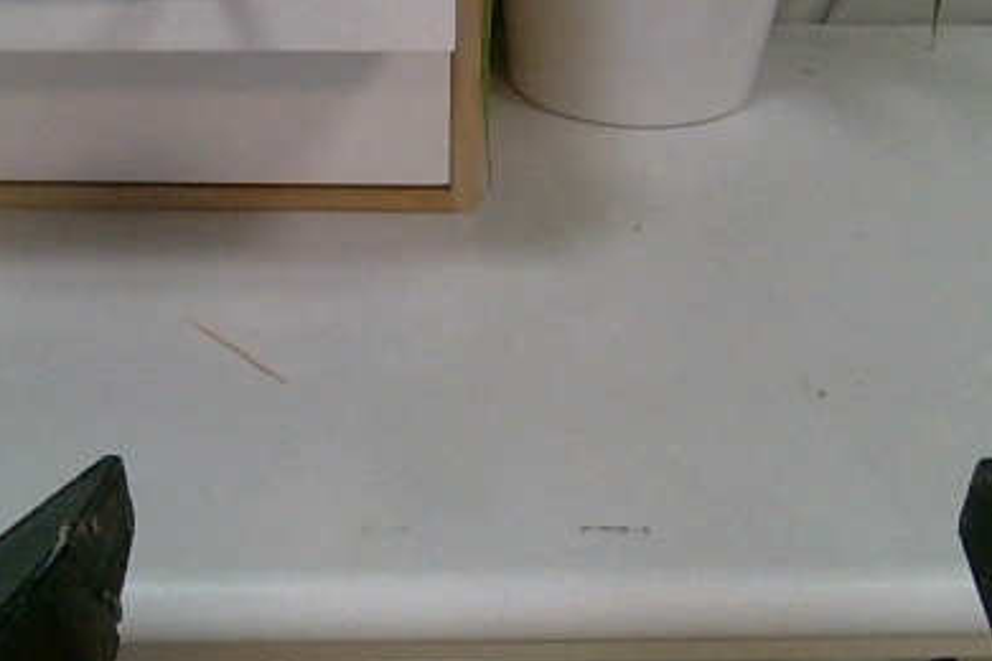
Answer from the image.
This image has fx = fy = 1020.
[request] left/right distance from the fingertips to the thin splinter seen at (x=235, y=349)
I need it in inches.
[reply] 3 inches to the left
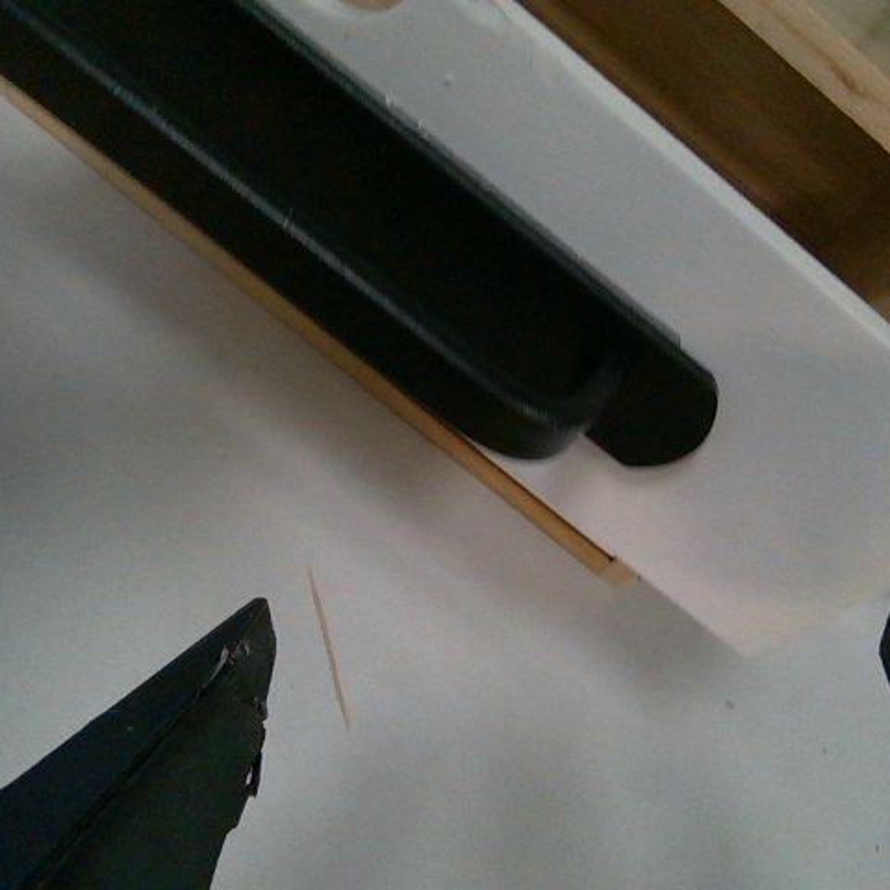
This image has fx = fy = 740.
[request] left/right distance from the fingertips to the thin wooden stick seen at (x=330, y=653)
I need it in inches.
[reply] 3 inches to the left
